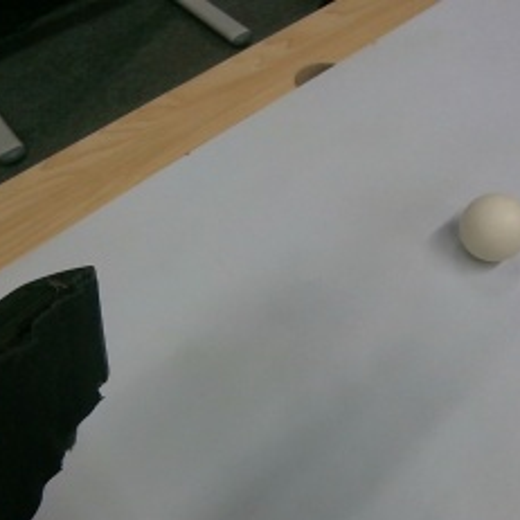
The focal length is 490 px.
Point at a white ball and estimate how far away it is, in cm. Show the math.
Location: (496, 217)
Edges: (470, 252), (519, 202)
Size in pixels = √((519 − 470)² + (252 − 202)²) = 70 px
Physical size ≈ 3.8 cm
Depth = focal length × physical size / size in pixels = 490 × 3.8 / 70 = 26.6 cm
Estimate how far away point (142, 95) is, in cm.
137.9
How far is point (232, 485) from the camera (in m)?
0.23
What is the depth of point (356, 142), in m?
0.36
